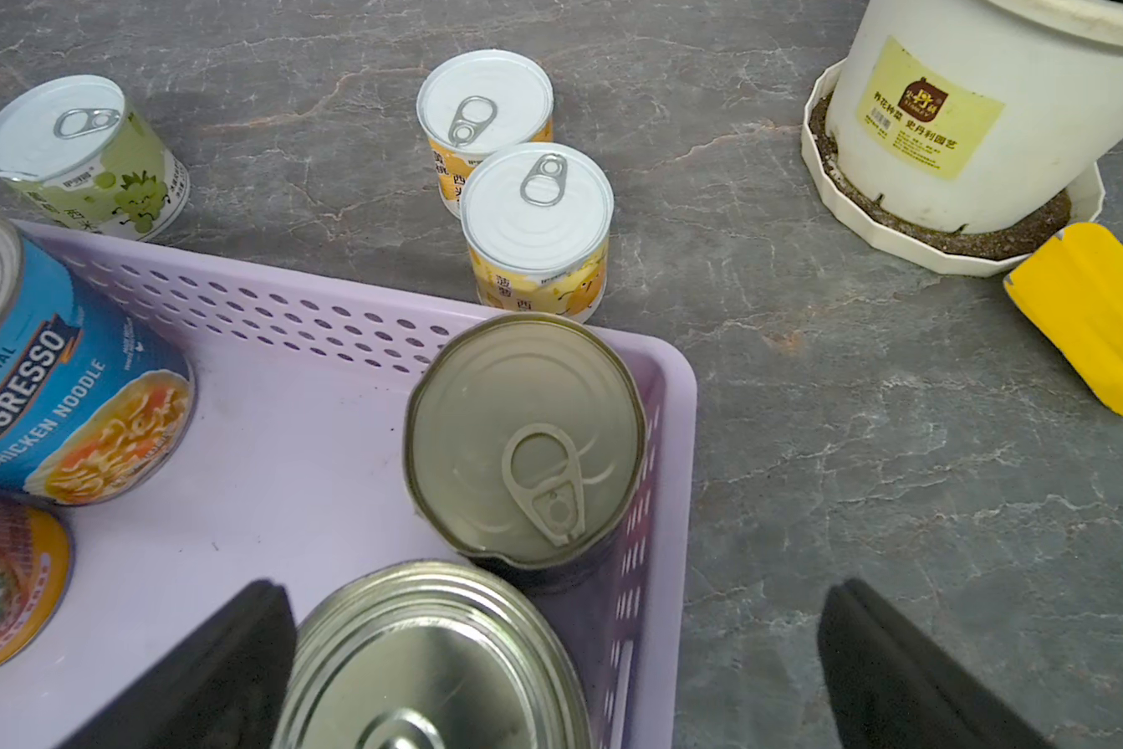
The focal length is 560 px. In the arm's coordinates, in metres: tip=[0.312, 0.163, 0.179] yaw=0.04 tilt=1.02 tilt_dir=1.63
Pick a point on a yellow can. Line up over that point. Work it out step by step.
Yellow can: pixel (487, 92)
Spot straight below the gripper: (560, 637)
Offset right in the image ≈ -0.041 m
Offset up in the image ≈ 0.248 m
Image right, in the arm's axes = (cos(yaw), sin(yaw)) = (cos(0.04), sin(0.04)) = (0.999, 0.040)
Image up, in the arm's axes = (-sin(yaw), cos(yaw)) = (-0.040, 0.999)
Move = offset right × image right + offset up × image up = -0.041 × (0.999, 0.040) + 0.248 × (-0.040, 0.999) = (-0.051, 0.246) m
Target = tip + move = (0.312, 0.163) + (-0.051, 0.246) = (0.261, 0.409) m
Length of the move = √((-0.051)² + 0.246²) = 0.251 m
Already lined up (within 0.02 m)? 0.251 ≥ 0.02, so no
